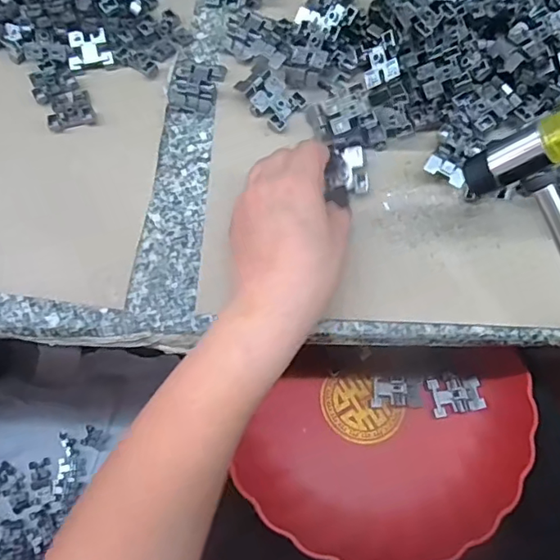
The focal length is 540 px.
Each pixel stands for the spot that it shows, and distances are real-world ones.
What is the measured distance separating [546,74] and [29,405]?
93.4 cm

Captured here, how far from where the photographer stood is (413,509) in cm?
42.5

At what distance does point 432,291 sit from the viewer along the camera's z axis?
351mm

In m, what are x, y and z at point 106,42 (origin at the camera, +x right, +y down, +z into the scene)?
(-0.131, -0.180, 0.403)

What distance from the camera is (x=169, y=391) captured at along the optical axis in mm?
294

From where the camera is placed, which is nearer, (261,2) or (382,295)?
(382,295)

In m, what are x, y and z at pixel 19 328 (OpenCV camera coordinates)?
(-0.171, 0.032, 0.359)

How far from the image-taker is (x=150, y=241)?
0.370 m

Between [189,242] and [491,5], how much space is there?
0.883ft

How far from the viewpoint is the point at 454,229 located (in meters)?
0.362

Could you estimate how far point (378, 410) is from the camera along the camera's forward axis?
46.3cm

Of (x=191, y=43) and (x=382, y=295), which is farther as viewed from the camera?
(x=191, y=43)

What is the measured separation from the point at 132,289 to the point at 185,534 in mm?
153

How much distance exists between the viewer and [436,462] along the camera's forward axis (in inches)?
17.45

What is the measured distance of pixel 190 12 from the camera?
0.420 meters

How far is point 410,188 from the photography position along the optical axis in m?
0.370

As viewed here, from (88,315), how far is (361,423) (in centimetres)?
24.0

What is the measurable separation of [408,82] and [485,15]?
71 millimetres

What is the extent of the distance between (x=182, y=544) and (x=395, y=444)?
21.7cm

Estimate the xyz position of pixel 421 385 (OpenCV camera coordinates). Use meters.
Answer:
(0.122, 0.090, 0.467)

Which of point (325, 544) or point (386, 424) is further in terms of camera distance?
point (386, 424)
